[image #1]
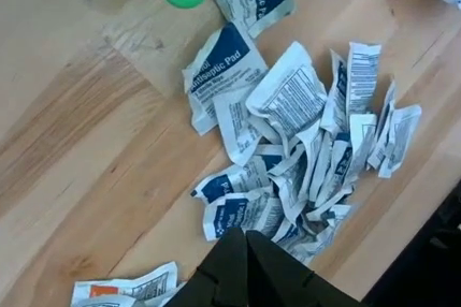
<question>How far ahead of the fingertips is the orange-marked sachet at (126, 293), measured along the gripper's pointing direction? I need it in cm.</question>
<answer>Approximately 7.0 centimeters</answer>
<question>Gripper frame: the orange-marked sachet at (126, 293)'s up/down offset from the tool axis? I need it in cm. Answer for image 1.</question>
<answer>7.3 centimeters down</answer>
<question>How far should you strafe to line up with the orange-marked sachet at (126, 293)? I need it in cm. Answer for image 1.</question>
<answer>6.2 centimeters to the left</answer>
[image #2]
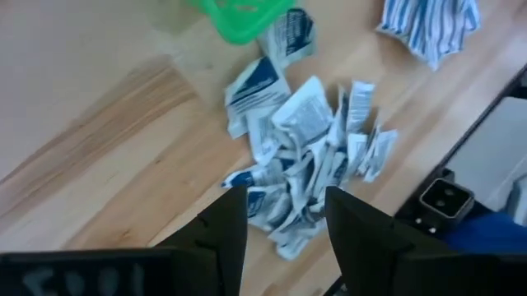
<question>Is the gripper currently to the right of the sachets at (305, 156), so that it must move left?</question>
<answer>No</answer>
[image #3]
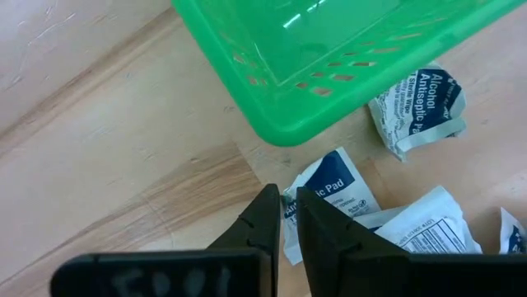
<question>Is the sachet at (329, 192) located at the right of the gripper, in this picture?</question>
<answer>Yes</answer>
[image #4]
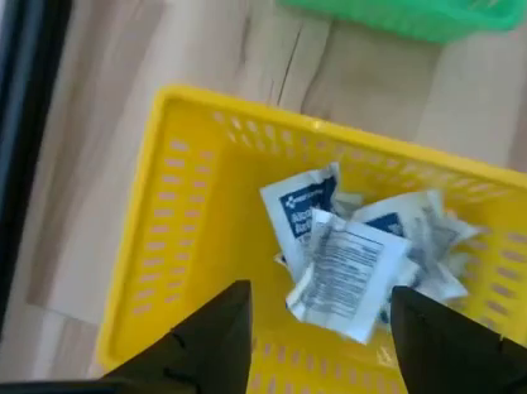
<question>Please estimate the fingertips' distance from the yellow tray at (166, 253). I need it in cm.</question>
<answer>Approximately 9.8 centimeters</answer>
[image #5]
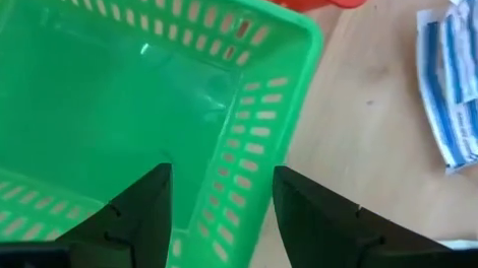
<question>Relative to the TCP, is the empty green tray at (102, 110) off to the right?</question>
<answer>No</answer>
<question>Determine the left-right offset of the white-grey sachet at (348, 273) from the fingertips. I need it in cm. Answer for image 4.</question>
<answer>1.4 centimeters to the right</answer>
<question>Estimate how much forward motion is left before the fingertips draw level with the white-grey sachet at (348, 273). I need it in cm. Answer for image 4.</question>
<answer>Approximately 5.8 centimeters</answer>
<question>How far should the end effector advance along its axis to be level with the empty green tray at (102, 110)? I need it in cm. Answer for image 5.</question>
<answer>Approximately 6.0 centimeters</answer>
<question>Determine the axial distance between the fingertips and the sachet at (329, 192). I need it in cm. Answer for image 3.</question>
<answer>Approximately 1.0 centimeters</answer>
